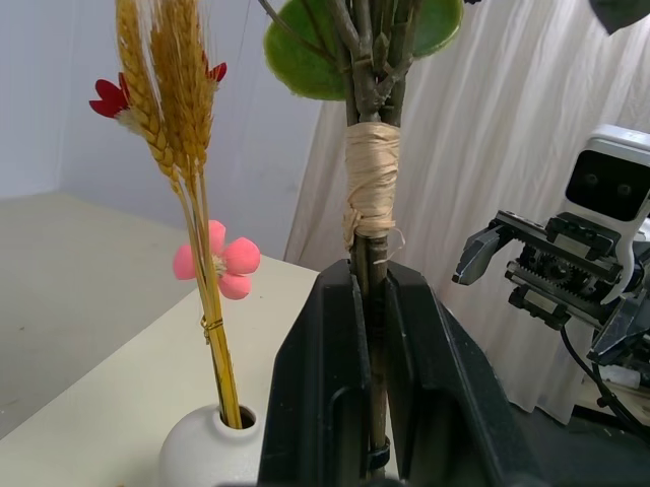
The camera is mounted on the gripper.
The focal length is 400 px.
**Question:** From this vantage point, how far off is the point at (524, 151)?
**Answer:** Estimated at 125.4 cm.

**Question:** What depth would a depth sensor at the camera report for the point at (508, 39)?
**Answer:** 115.8 cm from the camera.

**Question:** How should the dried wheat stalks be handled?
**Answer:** They should be held gently by their stalks, as the dry heads may break easily.

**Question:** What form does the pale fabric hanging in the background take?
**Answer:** Vertical folds

**Question:** How far does the stems at (375, 266) sit from the point at (524, 151)?
**Answer:** I'd say 135.5 cm.

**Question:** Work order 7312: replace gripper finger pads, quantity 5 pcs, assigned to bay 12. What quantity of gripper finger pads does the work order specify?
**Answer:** 5 pcs

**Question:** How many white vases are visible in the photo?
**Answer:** One

**Question:** I want to know how far the stems at (375, 266) is from the camera.
**Answer:** Around 8.5 cm.

